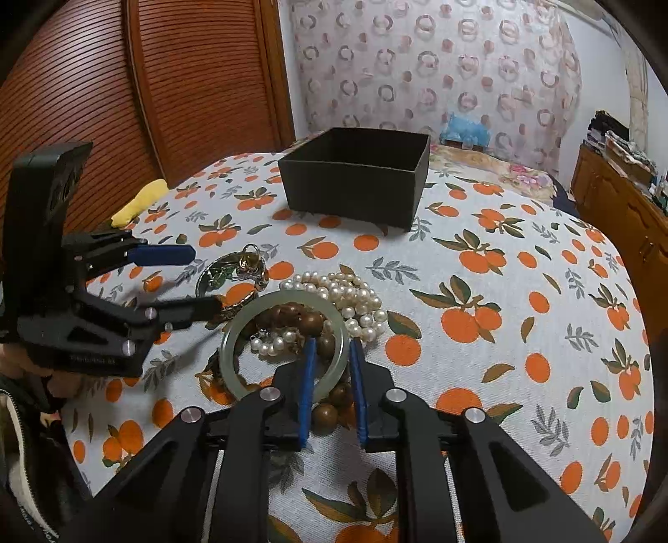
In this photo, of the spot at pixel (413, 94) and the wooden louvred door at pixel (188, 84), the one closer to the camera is the wooden louvred door at pixel (188, 84).
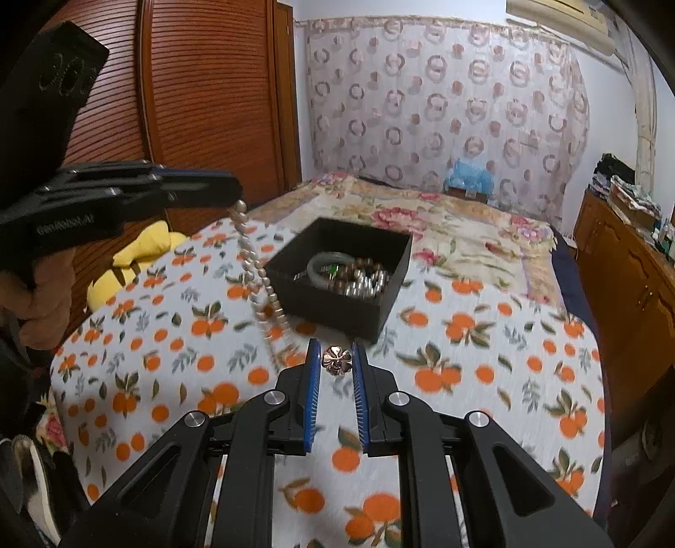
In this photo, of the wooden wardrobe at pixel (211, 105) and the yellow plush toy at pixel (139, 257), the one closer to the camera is the yellow plush toy.
